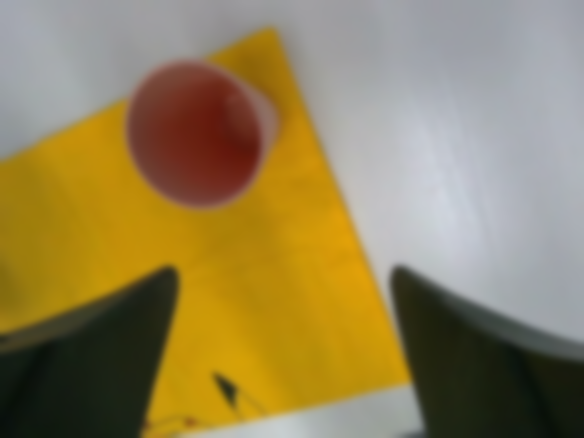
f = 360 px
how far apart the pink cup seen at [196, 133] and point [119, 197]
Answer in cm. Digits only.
14.0

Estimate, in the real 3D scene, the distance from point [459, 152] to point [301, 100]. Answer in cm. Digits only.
14.5

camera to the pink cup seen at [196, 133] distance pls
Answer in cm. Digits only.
28.9

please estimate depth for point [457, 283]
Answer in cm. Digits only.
34.6

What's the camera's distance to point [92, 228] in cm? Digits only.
38.9

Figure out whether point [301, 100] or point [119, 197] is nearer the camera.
point [301, 100]

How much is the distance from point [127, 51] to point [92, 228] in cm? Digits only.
18.8

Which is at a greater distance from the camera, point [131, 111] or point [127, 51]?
point [127, 51]

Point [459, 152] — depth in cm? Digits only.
31.0

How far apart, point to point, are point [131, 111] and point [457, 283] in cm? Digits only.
31.6

